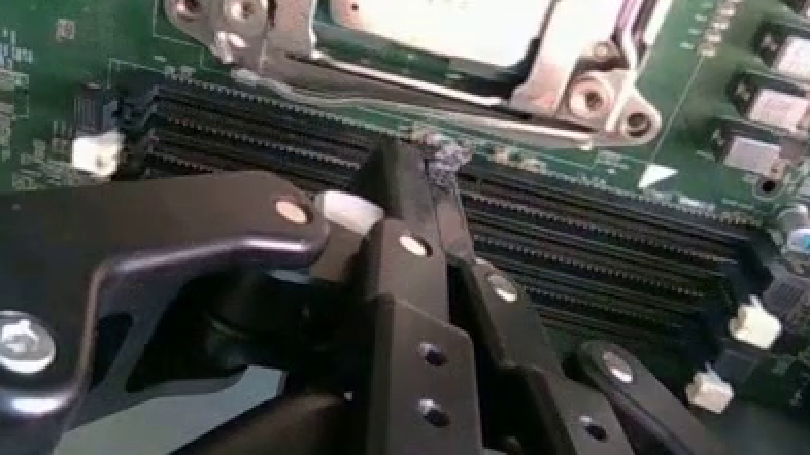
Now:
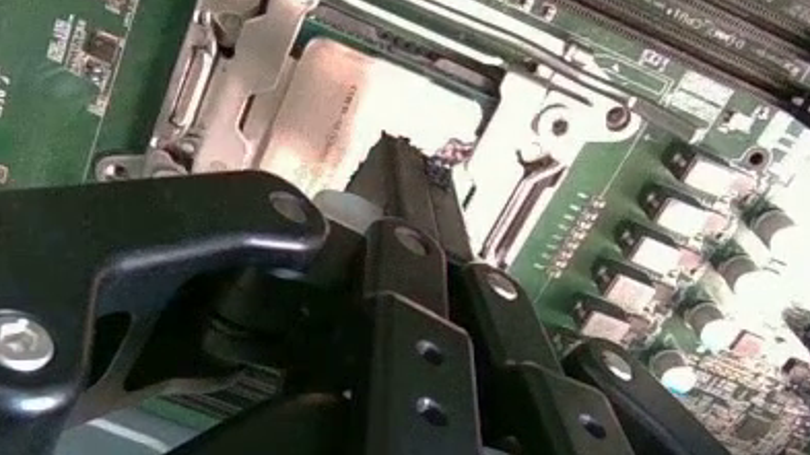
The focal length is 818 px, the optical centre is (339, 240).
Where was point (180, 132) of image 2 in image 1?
out of view
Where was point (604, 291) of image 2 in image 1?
[773, 62]
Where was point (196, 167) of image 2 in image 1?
out of view
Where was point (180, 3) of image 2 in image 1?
out of view
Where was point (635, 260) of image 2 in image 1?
out of view
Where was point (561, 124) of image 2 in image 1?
out of view
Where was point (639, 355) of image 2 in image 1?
out of view
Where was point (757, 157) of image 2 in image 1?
out of view
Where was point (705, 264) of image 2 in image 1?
out of view
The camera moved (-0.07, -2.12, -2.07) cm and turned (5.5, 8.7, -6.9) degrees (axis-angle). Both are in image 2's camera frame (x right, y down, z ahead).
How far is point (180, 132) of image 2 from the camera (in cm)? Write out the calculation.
Same point in image 1: out of view, so can't triangulate
Estimated depth ≈ 17.2 cm
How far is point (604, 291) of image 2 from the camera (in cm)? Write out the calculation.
Same point in image 1: (773, 62)
Lens distortion: small
With the camera's turn undone = (773, 62) rotated by (-5.5, -8.7, 6.9) degrees = (632, 193)
Parallax in y = 193 - 291 = -98 px
Pixels from centre = 193 - 240 = -47 px
Depth = (focal length · move down - pixels from centre · move ahead) / parallax = (818 · (-2.12) - (-47) · (-2.07)) / (-98) = (-1734.16 - 97.29) / (-98) = -1831.45 / (-98) = 18.7 cm
